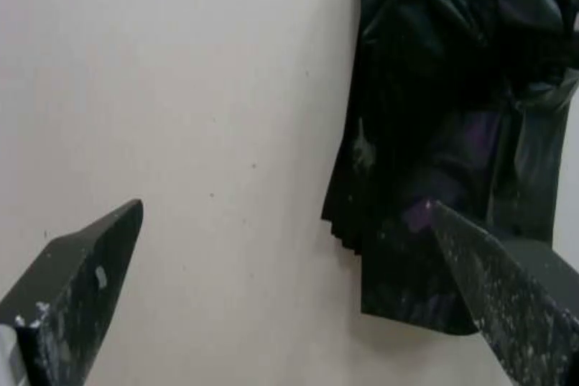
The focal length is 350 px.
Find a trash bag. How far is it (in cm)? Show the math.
Position in the image: (478, 46)
Edges: (346, 116), (561, 147)
Size in the image = sqrt((561 - 346)^2 + (147 - 116)^2) = 217 px
True size: about 25.3 cm
Distance = focal length * true size / size in the image = 350 * 25.3 / 217 = 40.8 cm
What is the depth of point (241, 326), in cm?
58.8
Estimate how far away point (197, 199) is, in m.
0.544
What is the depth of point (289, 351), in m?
0.598
